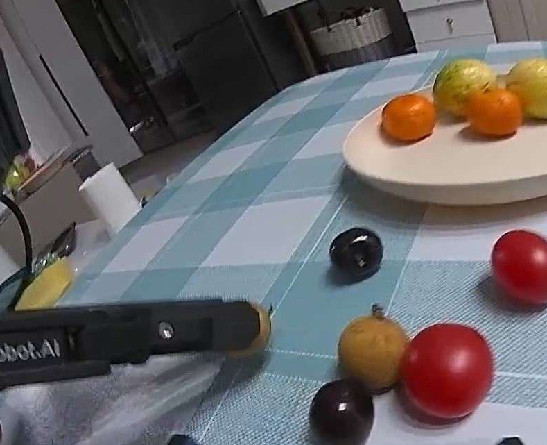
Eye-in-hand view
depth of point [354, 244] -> 208 millimeters or so.
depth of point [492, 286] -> 169 millimeters or so.
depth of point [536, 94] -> 256 millimeters or so.
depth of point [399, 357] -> 139 millimeters or so.
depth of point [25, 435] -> 239 millimeters or so.
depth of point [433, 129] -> 323 millimeters or so.
